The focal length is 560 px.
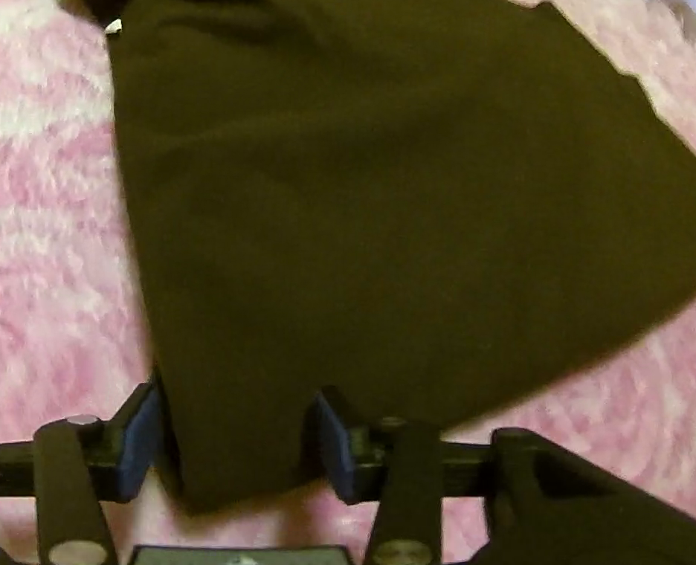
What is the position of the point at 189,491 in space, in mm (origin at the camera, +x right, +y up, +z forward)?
(-46, -64, 155)

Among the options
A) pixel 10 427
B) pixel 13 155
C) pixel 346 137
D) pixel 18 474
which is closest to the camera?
pixel 18 474

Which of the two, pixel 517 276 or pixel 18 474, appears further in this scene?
pixel 517 276

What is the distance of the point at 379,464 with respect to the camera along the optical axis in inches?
3.99

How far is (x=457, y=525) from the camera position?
201 mm

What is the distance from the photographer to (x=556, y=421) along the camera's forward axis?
9.51 inches

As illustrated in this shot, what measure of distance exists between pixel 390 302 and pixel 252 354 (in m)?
0.062

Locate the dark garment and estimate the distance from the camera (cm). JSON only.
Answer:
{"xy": [370, 176], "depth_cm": 24.3}

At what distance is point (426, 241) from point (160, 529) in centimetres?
15.9

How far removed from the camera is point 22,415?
14.3 cm

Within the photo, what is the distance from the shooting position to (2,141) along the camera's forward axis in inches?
7.21

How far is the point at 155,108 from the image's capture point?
0.218 meters

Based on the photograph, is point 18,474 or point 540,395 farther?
point 540,395

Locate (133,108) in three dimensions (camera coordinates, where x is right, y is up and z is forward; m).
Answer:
(-0.089, 0.074, 0.214)

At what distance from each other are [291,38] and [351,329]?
0.155 meters

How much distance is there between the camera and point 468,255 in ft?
0.827

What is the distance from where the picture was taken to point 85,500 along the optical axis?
7.1cm

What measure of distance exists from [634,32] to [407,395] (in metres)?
0.712
